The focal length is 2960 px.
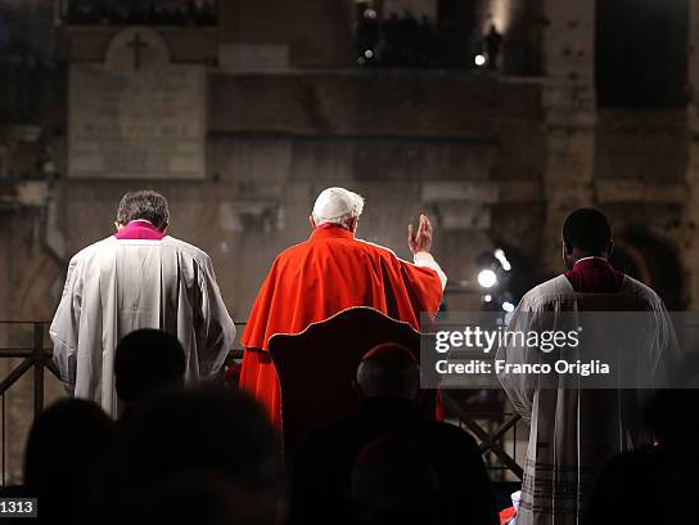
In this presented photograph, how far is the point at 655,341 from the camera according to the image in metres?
12.4

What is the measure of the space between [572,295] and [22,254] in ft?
74.8

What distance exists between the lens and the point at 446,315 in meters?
30.8

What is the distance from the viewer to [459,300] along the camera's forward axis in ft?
113

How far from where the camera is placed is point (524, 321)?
12289mm

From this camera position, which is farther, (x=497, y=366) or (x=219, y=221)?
(x=219, y=221)

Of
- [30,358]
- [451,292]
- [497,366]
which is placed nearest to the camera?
[497,366]

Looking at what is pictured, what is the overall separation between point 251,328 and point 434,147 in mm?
21490

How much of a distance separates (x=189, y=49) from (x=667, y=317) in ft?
73.3

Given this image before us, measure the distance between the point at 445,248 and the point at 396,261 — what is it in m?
21.1

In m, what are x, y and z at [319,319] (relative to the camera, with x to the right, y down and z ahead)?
(-0.14, 0.26, 13.47)

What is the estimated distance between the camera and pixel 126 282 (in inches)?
540

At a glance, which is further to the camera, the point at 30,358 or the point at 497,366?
the point at 30,358

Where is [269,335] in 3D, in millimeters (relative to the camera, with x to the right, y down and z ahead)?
(-366, 331, 13469)

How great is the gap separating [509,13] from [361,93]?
88.6 inches

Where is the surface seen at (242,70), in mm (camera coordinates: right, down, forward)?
(-1261, -2257, 34750)

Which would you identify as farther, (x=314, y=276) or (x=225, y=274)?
(x=225, y=274)

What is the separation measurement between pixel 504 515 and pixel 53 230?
2079 centimetres

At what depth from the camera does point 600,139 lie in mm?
35750

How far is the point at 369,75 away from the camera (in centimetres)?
3491

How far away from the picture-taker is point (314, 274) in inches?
535

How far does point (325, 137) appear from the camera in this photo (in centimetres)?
3509

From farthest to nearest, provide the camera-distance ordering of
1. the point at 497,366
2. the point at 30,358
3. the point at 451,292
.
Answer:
the point at 451,292, the point at 30,358, the point at 497,366
